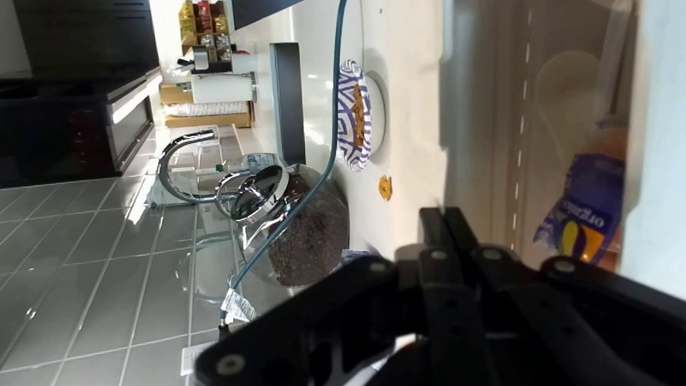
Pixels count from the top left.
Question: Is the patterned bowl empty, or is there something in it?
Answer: Something is in it

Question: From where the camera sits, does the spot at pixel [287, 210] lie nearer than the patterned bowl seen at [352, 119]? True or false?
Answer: false

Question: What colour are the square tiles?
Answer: The tiles are grey.

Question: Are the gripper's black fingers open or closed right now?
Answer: They look closed

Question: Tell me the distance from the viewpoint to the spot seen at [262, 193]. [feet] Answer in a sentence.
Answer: That's 2.6 feet.

